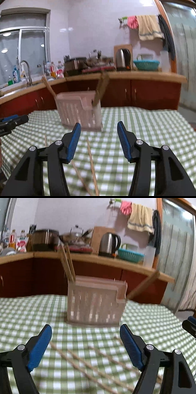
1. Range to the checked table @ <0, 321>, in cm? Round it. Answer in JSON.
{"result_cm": 24}
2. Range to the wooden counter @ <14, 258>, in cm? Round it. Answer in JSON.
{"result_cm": 52}
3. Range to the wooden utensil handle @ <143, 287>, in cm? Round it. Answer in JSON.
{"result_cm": 29}
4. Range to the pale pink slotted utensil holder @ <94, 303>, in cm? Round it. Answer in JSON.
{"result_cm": 30}
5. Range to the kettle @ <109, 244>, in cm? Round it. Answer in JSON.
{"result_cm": 82}
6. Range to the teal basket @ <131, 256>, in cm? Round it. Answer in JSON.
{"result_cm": 91}
